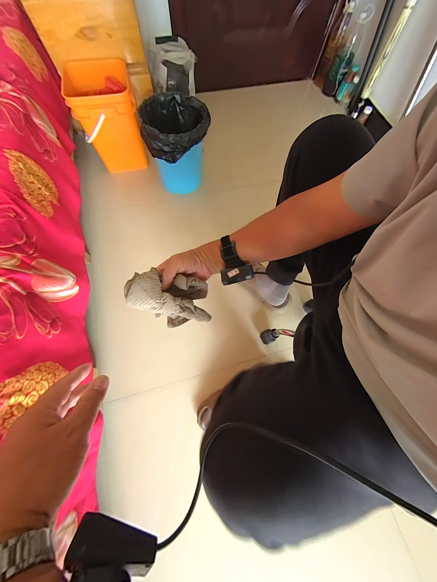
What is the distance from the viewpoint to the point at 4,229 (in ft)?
1.404

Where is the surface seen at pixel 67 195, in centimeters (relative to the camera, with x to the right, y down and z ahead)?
(-53.2, -33.9, 68.9)

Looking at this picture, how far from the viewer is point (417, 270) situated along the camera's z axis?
19.0 centimetres

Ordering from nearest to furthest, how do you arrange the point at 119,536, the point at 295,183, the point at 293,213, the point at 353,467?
the point at 119,536 → the point at 353,467 → the point at 293,213 → the point at 295,183

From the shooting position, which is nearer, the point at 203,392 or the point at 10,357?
the point at 10,357

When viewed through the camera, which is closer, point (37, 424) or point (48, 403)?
point (37, 424)

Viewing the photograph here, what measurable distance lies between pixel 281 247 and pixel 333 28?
158.7cm

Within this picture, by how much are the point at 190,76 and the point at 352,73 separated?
927 millimetres

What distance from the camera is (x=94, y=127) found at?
0.778m

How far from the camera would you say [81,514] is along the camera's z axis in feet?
1.431

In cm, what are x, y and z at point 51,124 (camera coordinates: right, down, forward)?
(-57.5, -57.4, 67.0)

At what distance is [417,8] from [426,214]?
1.469 meters

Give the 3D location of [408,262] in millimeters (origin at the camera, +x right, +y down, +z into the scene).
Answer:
(193, -29, 198)

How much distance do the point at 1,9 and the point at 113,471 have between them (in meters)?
1.572

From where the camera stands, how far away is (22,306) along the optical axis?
16.19 inches

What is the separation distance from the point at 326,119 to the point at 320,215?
0.773ft

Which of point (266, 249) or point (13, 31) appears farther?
point (13, 31)

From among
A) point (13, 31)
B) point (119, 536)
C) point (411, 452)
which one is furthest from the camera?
point (13, 31)

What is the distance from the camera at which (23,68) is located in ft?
2.022

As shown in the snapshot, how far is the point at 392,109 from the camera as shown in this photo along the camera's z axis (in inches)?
42.25

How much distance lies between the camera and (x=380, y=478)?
200 millimetres

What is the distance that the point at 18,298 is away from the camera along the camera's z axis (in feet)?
1.344

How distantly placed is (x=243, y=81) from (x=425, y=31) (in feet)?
2.987
